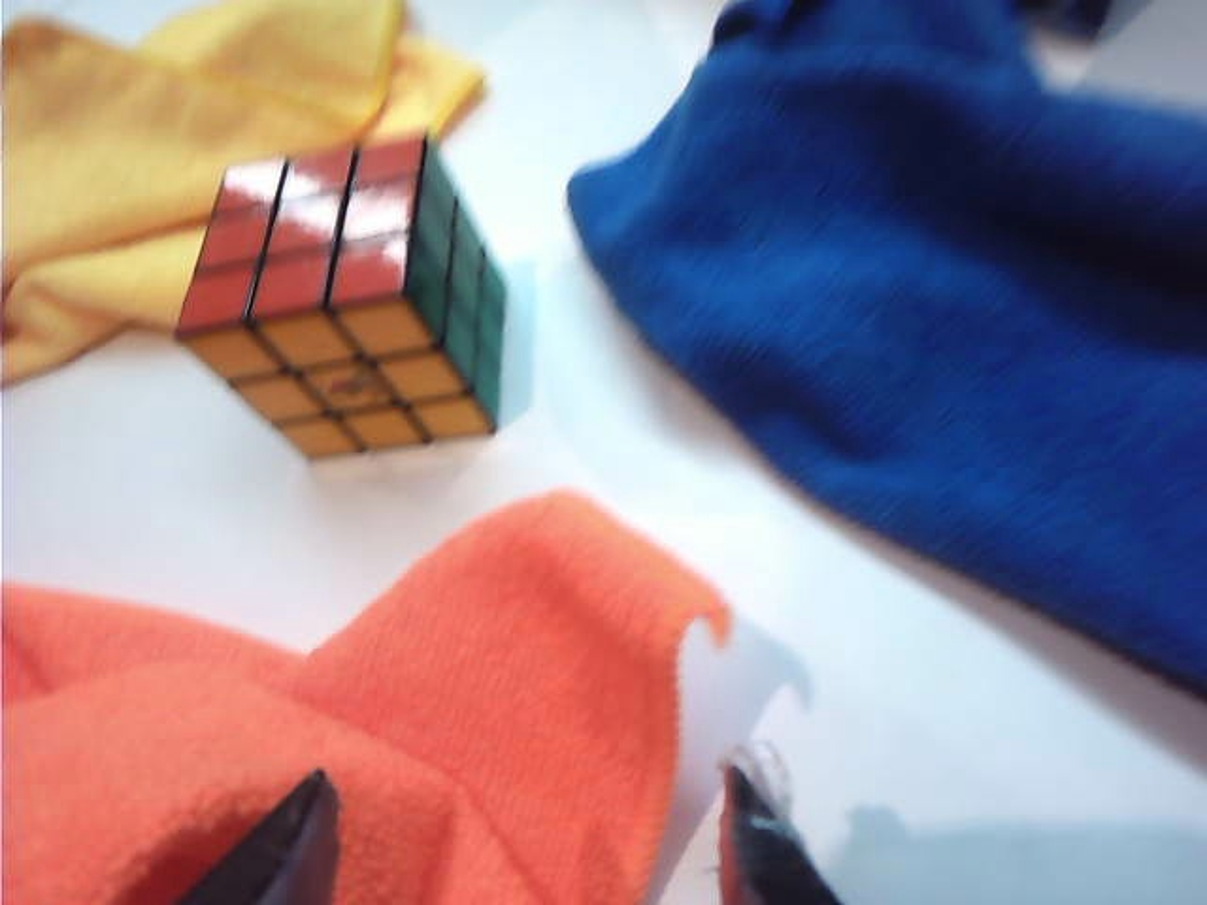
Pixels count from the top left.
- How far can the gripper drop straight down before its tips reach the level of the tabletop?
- About 8.3 cm.
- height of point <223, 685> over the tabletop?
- About 3.4 cm.
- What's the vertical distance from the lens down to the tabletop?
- About 17.9 cm.
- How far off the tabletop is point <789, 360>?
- About 2.3 cm.
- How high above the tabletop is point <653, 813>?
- About 1.9 cm.
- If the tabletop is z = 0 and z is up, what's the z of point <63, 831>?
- About 5.8 cm.
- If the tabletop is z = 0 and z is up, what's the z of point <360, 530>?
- About 0.0 cm.
